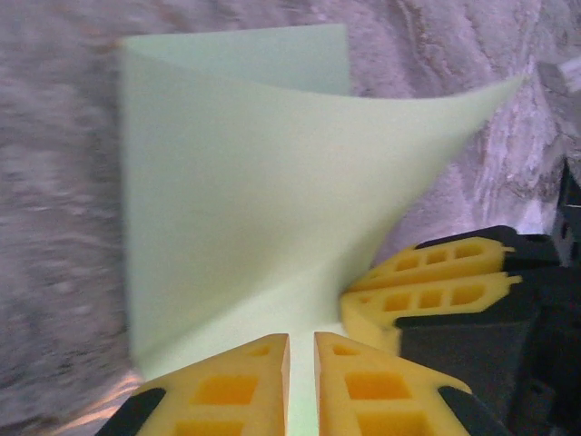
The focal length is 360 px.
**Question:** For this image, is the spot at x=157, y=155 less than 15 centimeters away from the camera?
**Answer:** Yes

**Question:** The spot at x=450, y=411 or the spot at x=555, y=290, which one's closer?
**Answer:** The spot at x=450, y=411

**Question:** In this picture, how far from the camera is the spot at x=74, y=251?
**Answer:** 7.7 centimeters

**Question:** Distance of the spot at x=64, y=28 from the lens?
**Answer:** 6.9 centimeters

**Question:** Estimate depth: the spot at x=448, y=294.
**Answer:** 11.4 centimeters

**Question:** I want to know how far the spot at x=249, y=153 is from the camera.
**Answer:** 10.4 centimeters

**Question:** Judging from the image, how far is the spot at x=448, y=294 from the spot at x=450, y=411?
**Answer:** 6.4 centimeters

